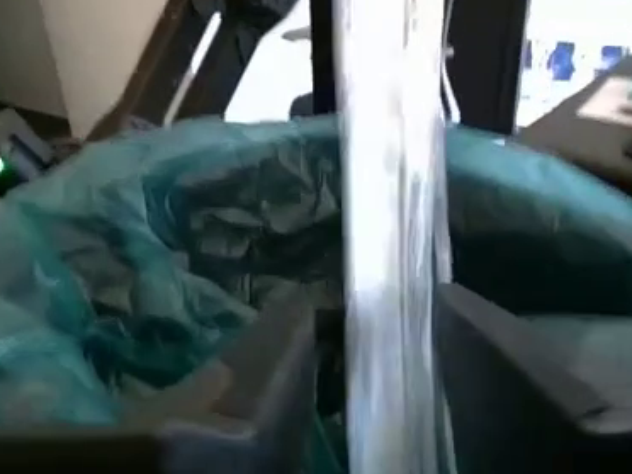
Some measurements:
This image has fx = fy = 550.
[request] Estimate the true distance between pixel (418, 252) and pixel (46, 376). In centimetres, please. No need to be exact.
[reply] 9 cm or so.
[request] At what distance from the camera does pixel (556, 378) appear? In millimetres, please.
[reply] It's 67 mm away.
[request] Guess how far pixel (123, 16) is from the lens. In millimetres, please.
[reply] Maybe 2522 mm.
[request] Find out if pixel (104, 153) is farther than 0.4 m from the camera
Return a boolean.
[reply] false
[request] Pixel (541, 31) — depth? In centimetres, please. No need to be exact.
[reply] 253 cm from the camera.
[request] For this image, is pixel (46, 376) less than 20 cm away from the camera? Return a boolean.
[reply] true
